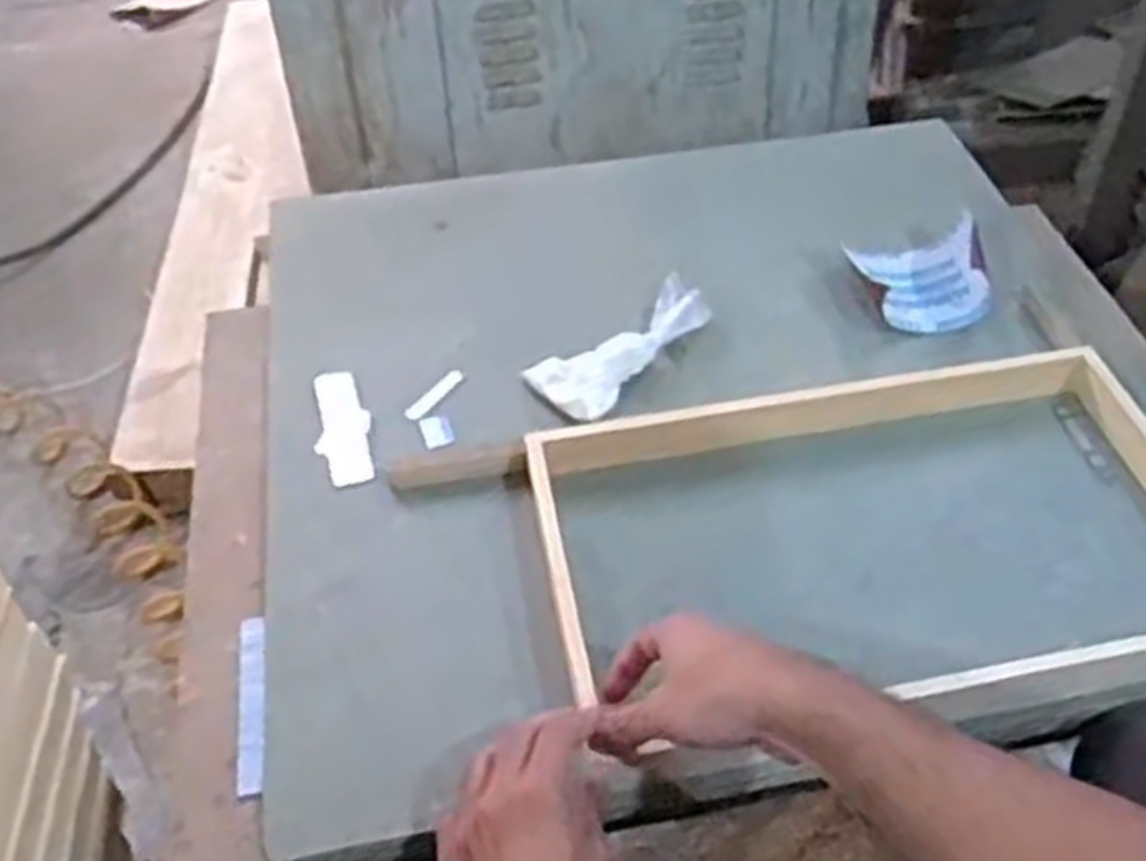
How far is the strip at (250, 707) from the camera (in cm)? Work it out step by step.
Endpoints: (253, 617), (249, 797)
Actual span ≈ 10.0 cm
Span in pixels = √((253 − 249)² + (797 − 617)²) = 180 px
Focal length ≈ 1210 px
Depth = focal length × actual span ÷ span in pixels = 1210 × 10.0 ÷ 180 = 67.2 cm
